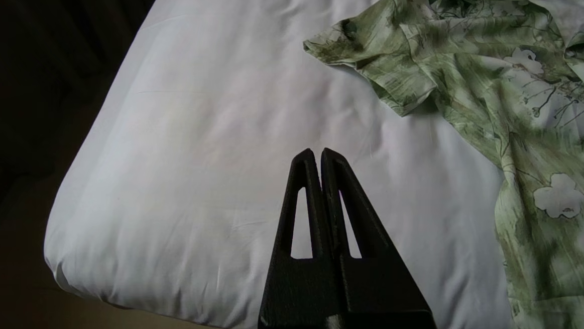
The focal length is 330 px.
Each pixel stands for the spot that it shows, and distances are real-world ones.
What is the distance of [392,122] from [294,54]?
16.3 centimetres

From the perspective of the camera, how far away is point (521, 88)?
13.72 inches

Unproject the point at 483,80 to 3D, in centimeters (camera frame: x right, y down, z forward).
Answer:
(21.1, -9.2, 36.2)

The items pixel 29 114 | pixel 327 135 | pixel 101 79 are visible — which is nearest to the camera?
pixel 327 135

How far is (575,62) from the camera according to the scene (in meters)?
0.416

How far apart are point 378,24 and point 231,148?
0.906 ft

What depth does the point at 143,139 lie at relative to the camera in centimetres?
36.4

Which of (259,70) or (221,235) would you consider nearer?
(221,235)

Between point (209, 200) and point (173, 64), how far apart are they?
0.209 m

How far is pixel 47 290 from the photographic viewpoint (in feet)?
2.818

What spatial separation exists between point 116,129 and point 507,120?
1.410 ft

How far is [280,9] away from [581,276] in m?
0.477

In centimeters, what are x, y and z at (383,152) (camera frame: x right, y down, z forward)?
(9.8, -1.2, 35.1)

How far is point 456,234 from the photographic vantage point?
0.300 meters

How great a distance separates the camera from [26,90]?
1.058 m

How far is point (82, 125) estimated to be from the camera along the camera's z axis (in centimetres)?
118.7

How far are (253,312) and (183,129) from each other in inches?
8.39

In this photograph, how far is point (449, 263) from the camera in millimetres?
290

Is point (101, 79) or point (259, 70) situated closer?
point (259, 70)

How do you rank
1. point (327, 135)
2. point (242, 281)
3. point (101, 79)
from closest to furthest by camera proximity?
1. point (242, 281)
2. point (327, 135)
3. point (101, 79)

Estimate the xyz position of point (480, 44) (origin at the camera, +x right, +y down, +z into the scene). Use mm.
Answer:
(248, -159, 434)

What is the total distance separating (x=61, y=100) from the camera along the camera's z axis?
1.176 meters

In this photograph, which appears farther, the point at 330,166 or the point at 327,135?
the point at 327,135
